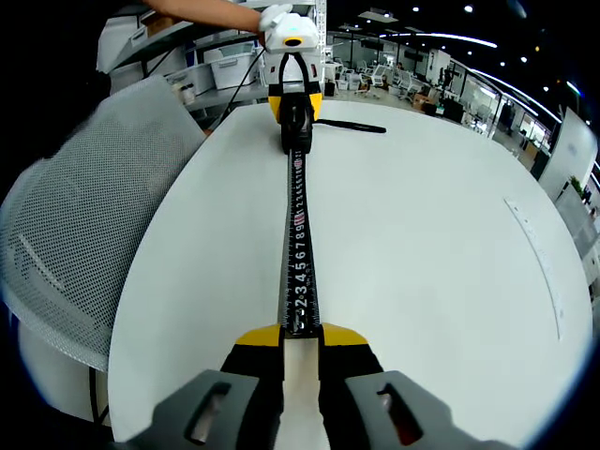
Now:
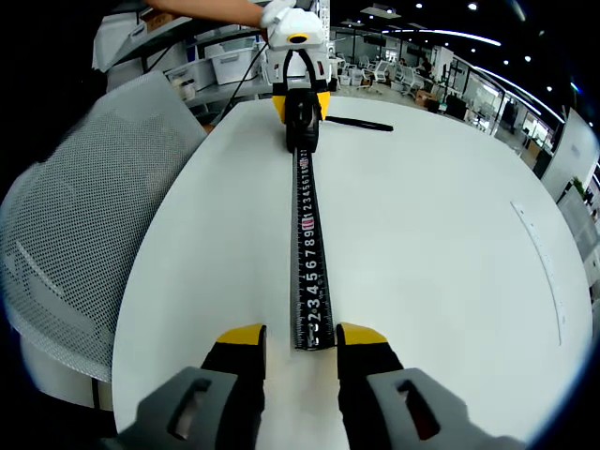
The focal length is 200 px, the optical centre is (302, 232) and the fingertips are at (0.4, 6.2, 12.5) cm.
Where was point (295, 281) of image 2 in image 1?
[286, 276]
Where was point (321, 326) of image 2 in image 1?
[307, 326]
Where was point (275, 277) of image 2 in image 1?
[267, 272]
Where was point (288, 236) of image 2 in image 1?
[281, 233]
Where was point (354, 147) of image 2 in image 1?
[350, 150]
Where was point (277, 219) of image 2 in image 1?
[272, 218]
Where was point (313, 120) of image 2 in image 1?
[306, 122]
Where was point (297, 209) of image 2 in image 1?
[290, 208]
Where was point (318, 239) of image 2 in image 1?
[307, 232]
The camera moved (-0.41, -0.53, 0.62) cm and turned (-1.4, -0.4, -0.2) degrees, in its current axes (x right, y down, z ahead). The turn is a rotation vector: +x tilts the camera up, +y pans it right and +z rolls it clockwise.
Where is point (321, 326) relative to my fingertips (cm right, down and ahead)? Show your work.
Same point in image 1: (307, 326)
Lens distortion: too large to triangulate
Depth by eye ≈ 11.7 cm
Right of the camera ≈ 1.2 cm
Down from the camera ≈ 6.0 cm
From the fingertips = (right, down, depth) - fingertips = (1.2, 6.0, 11.7) - (0.4, 6.2, 12.5) = (0.8, -0.2, -0.8) cm
Would the fingertips close on that exact spot? yes
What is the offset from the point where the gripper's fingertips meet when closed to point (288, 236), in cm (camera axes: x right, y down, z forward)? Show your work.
Same point in image 1: (281, 233)
Lens distortion: small
Corrected for the turn = (281, 233) rotated by (1.4, 0.4, 0.2) degrees = (282, 228)
Parallax in y = 228 - 236 = -8 px, too small to triangulate
Depth by eye ≈ 17.8 cm
Right of the camera = (x - centre x) * depth / focal length = (288 - 302) * 17.8 / 200 = -1.2 cm
Down from the camera = (y - centre y) * depth / focal length = (236 - 232) * 17.8 / 200 = 0.4 cm
From the fingertips = (right, down, depth) - fingertips = (-1.2, 0.4, 17.8) - (0.4, 6.2, 12.5) = (-1.6, -5.8, 5.3) cm
Would the fingertips close on that exact spot? no
